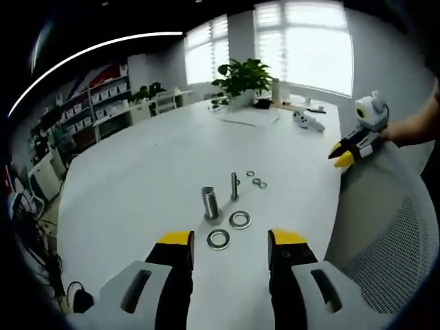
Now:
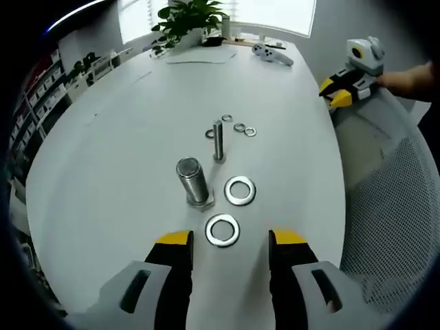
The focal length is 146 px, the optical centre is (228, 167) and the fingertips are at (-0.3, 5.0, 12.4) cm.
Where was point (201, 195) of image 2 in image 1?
[213, 214]
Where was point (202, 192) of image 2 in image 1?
[214, 211]
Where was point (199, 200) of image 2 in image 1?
[212, 216]
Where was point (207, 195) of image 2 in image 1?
[217, 216]
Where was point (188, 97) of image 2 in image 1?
[228, 153]
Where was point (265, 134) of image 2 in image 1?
[274, 189]
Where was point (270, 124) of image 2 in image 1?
[281, 182]
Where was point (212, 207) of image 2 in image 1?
[219, 224]
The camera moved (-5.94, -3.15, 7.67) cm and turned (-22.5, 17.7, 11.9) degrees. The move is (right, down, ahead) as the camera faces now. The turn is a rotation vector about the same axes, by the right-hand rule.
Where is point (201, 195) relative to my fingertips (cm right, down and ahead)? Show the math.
Match in image 1: (213, 214)
Lens distortion: small
Corrected for the turn = (213, 214) rotated by (22.5, -17.7, -11.9) degrees = (171, 163)
Shift in y = 163 - 195 = -32 px
Pixels from centre = 163 - 167 = -4 px
Depth = (focal length * move down - pixels from centre * move ahead) / shift = (146 * (-3.15) - (-4) * 7.67) / (-32) = (-459.9 - (-30.68)) / (-32) = -429.22 / (-32) = 13.4 cm
Right of the camera: about -2.6 cm
Down from the camera: about 2.7 cm
Offset = (right, down, depth) - fingertips = (-2.6, 2.7, 13.4) - (-0.3, 5.0, 12.4) = (-2.3, -2.3, 1.0) cm
Is that point where the fingertips would close? no
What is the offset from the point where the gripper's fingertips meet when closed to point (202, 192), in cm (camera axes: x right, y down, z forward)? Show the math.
Match in image 1: (214, 211)
Lens distortion: small
Corrected for the turn = (214, 211) rotated by (22.5, -17.7, -11.9) degrees = (171, 160)
Shift in y = 160 - 192 = -32 px
Pixels from centre = 160 - 167 = -7 px
Depth = (focal length * move down - pixels from centre * move ahead) / shift = (146 * (-3.15) - (-7) * 7.67) / (-32) = (-459.9 - (-53.69)) / (-32) = -406.21 / (-32) = 12.7 cm
Right of the camera = (x - centre x) * depth / focal length = (202 - 228) * 12.7 / 146 = -2.3 cm
Down from the camera = (y - centre y) * depth / focal length = (192 - 167) * 12.7 / 146 = 2.2 cm
Offset = (right, down, depth) - fingertips = (-2.3, 2.2, 12.7) - (-0.3, 5.0, 12.4) = (-2.0, -2.8, 0.3) cm
Is that point where the fingertips would close? no
